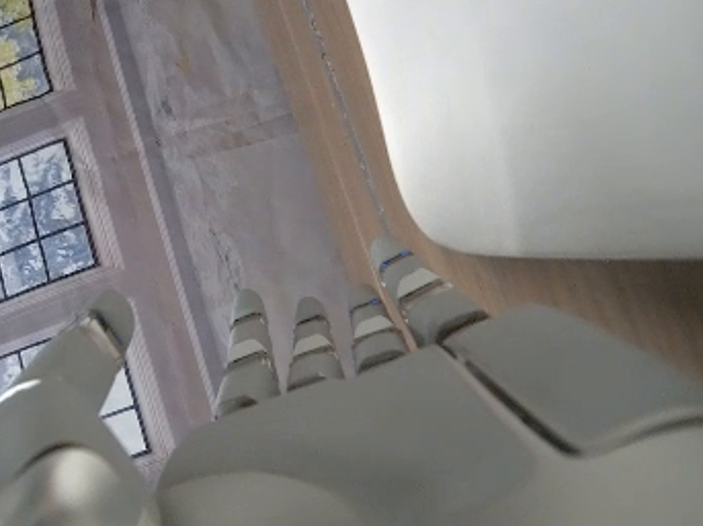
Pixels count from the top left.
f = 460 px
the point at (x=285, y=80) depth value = 54 cm
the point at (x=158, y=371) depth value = 53 cm
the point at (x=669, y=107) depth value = 9 cm
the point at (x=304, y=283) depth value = 57 cm
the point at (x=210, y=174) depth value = 56 cm
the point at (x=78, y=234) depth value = 52 cm
